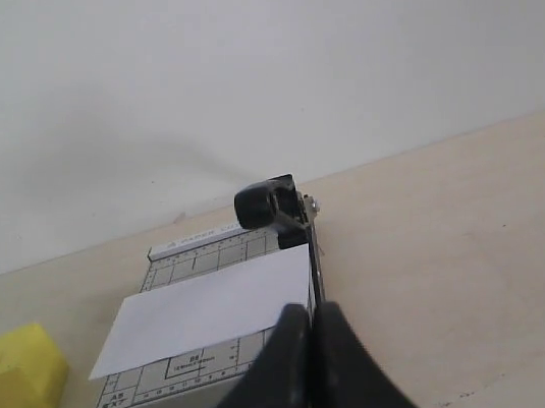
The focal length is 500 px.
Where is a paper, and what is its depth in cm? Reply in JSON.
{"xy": [236, 301], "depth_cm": 43.3}
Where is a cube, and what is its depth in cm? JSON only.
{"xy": [28, 367], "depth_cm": 42.8}
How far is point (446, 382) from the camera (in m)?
0.343
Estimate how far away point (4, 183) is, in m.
0.669
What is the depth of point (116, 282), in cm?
61.3
